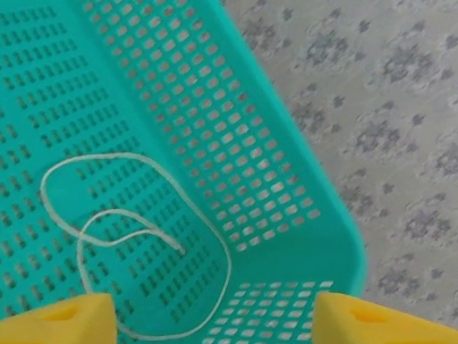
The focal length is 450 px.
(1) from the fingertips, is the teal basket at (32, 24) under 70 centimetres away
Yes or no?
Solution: yes
